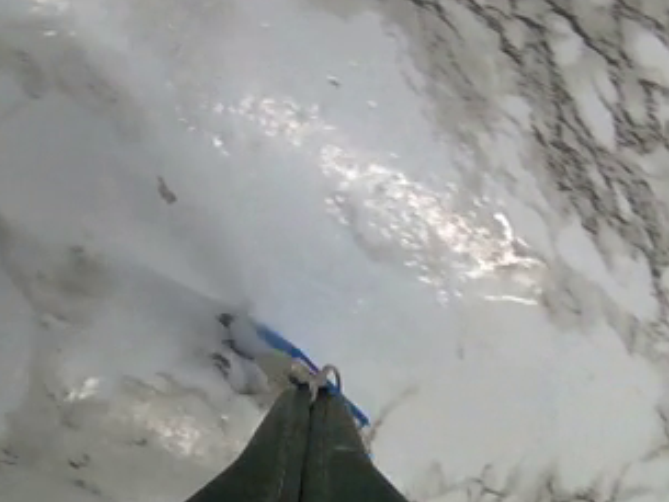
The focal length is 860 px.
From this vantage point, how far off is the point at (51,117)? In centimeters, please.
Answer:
17.4 centimeters.
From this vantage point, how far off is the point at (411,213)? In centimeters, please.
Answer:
21.2 centimeters.
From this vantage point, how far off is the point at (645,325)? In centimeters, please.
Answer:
25.3 centimeters.
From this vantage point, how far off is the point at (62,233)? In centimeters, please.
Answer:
18.0 centimeters.
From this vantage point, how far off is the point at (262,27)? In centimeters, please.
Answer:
18.7 centimeters.
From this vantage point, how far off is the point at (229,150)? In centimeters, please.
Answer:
19.0 centimeters.
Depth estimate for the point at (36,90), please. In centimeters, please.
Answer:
17.2 centimeters.
